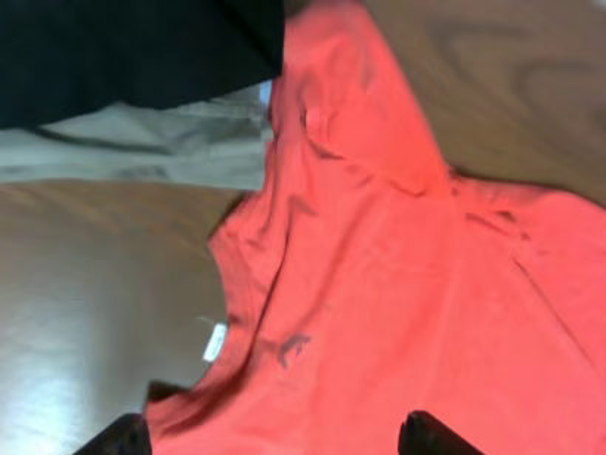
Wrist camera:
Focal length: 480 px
Query: Moving right, would the folded khaki garment seen at (x=79, y=148) be retreating from the gripper?
Result: No
Query: Please indicate whether the gripper jaws are to the right or left of the folded black garment seen at (x=65, y=53) in the image.
Result: Right
Query: Against the folded black garment seen at (x=65, y=53), is the folded khaki garment seen at (x=79, y=148) down or up in the picture?
Result: Down
